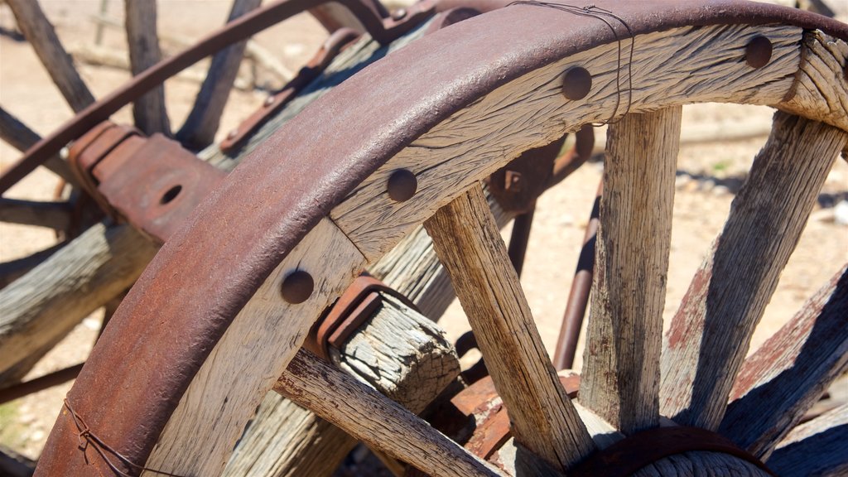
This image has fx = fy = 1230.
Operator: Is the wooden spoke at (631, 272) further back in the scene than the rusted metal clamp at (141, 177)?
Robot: Nope
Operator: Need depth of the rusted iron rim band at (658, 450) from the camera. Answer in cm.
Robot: 120.4
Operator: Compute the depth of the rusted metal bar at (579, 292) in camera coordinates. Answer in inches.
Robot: 63.0
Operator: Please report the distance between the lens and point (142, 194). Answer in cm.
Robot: 151.6
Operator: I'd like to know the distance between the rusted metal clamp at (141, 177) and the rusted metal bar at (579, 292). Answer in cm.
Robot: 57.9
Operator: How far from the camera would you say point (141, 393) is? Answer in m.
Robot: 0.935
